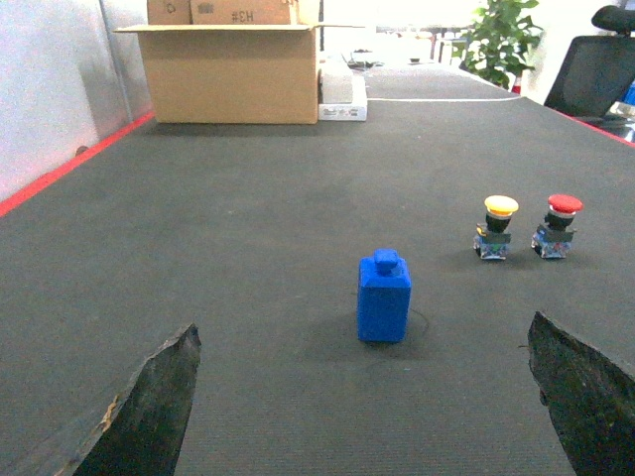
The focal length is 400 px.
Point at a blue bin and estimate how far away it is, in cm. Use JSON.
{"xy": [384, 285], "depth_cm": 36.3}
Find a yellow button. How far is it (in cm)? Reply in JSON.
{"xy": [501, 205], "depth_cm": 48.4}
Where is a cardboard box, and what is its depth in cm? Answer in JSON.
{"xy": [164, 15], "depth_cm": 102.4}
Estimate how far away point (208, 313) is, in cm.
43.8
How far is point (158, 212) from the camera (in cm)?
65.5
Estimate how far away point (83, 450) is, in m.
0.062
